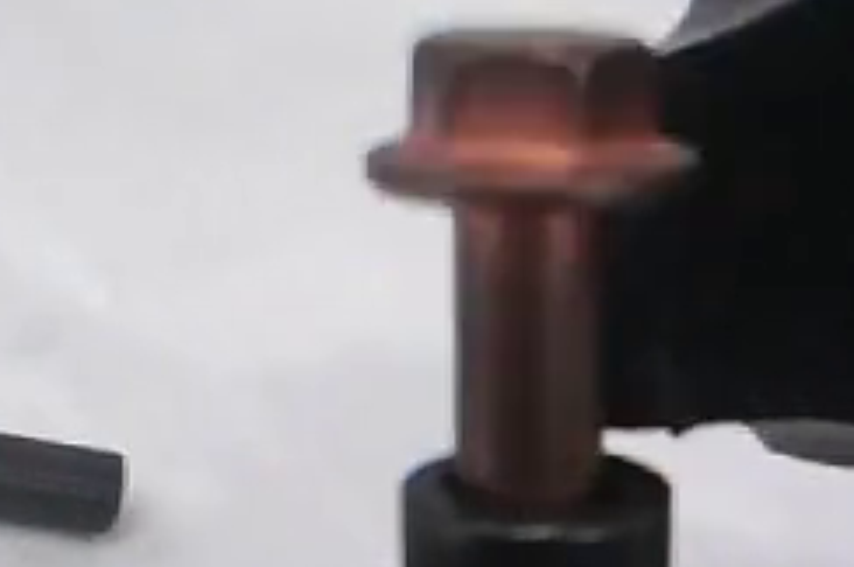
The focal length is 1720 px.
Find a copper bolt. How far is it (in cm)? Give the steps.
Location: (530, 134)
Endpoints: (458, 398), (567, 32)
Apparent span = √((567 − 458)² + (398 − 32)²) = 382 px
True span ≈ 2.4 cm
Depth = focal length × true span / apparent span = 1720 × 2.4 / 382 = 10.8 cm
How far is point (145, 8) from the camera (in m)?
0.57
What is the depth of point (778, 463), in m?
0.52
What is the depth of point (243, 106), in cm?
54.8
